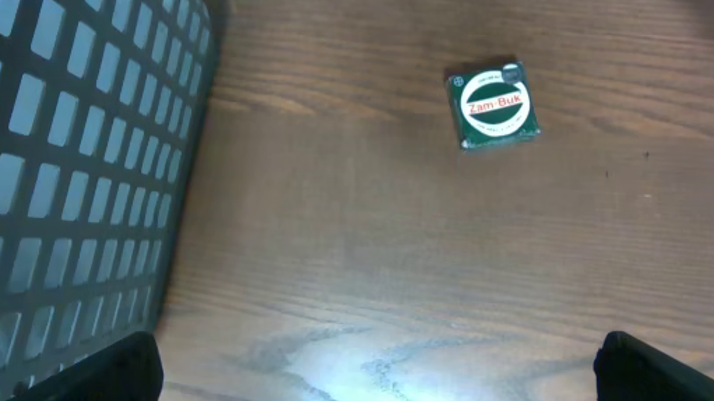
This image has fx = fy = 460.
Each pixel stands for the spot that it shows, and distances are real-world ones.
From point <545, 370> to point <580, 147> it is 190mm.
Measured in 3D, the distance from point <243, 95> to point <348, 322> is 225mm.
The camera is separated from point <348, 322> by 387mm.
